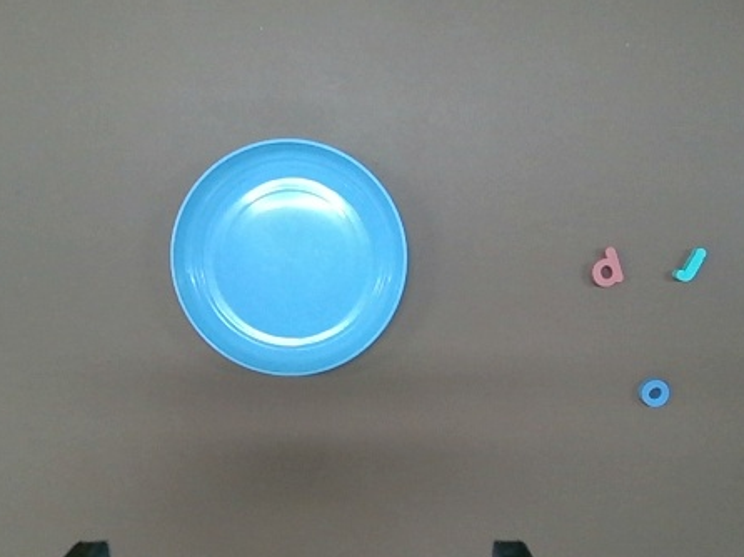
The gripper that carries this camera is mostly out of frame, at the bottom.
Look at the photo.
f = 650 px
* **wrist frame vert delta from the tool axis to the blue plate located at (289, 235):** Up 3.6 inches
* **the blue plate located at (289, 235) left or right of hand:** Left
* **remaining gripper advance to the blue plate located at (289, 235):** 15.7 inches
